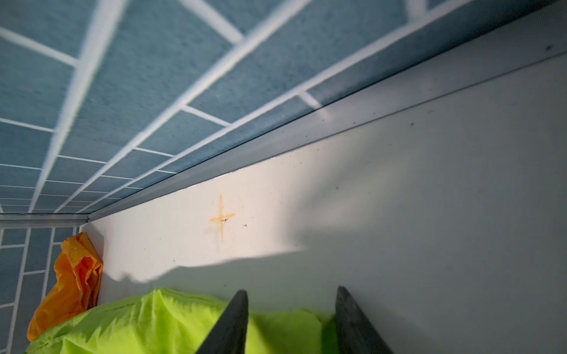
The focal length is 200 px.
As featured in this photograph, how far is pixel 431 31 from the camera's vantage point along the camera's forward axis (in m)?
0.081

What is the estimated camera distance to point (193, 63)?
0.094 metres

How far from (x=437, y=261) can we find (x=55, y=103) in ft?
0.694

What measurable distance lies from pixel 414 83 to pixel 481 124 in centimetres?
3.3

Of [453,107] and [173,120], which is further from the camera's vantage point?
[173,120]

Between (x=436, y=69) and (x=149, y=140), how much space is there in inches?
7.80

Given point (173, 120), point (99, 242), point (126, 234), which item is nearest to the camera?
point (173, 120)

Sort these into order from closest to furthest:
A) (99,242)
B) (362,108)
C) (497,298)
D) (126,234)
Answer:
(497,298) → (362,108) → (126,234) → (99,242)

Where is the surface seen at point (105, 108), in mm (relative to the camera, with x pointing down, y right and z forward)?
(-44, -114, 124)

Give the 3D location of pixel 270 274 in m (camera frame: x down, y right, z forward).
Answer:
(0.054, -0.011, 0.125)

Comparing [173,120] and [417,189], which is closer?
[417,189]

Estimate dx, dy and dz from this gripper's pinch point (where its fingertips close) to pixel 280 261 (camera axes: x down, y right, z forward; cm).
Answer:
(-0.5, -0.4, 2.8)

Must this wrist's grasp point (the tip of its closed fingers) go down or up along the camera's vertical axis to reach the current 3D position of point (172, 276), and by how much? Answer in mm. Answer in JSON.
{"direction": "down", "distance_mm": 39}

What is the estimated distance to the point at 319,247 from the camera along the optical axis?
0.108 m

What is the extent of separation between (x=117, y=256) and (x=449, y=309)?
1.371ft

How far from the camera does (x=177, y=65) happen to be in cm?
9.4

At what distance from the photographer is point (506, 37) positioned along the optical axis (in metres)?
0.076

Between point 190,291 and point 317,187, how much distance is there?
152 mm

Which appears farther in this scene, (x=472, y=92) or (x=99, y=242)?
(x=99, y=242)

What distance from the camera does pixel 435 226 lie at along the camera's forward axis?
79 millimetres

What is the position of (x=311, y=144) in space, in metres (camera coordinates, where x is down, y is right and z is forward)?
(-0.023, 0.016, 0.128)

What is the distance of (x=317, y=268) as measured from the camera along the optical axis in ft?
0.348

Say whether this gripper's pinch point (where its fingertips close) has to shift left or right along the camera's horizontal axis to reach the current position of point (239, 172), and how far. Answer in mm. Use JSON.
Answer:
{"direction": "left", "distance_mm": 40}

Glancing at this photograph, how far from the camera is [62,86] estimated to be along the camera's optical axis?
0.343 ft

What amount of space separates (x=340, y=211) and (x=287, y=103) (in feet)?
0.229

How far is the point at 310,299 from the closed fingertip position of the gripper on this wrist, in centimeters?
1.9

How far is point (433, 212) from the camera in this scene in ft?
0.265
